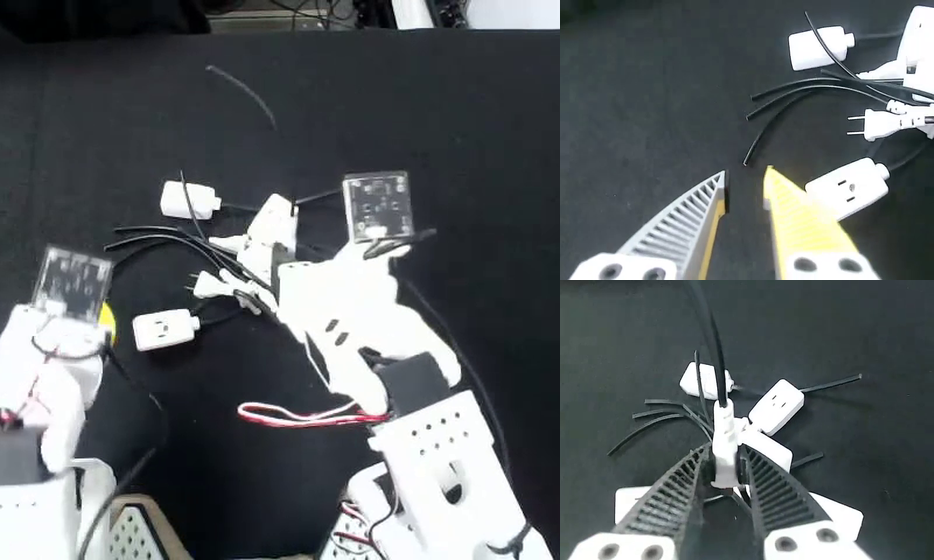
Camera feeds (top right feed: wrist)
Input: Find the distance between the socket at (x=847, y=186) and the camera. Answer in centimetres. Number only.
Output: 17.3
